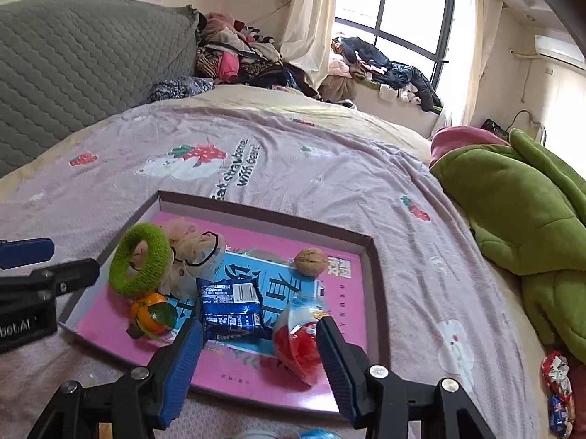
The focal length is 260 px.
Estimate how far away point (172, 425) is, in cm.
15.8
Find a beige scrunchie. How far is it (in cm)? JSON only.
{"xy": [191, 239], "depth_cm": 25.4}
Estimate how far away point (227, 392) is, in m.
0.188
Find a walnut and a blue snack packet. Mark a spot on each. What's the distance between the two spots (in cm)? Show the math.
Walnut: pixel (310, 260), depth ≈ 27.4 cm
Blue snack packet: pixel (232, 305), depth ≈ 22.0 cm
Gap in the image plane ≈ 8.7 cm
Depth gap = 27.4 - 22.0 = 5.4 cm
Straight-line distance = √(gap in the image plane² + depth gap²) = √(8.7² + 5.4²) = 10.2 cm
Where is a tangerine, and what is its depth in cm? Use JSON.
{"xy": [151, 311], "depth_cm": 19.8}
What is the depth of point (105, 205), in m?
0.331
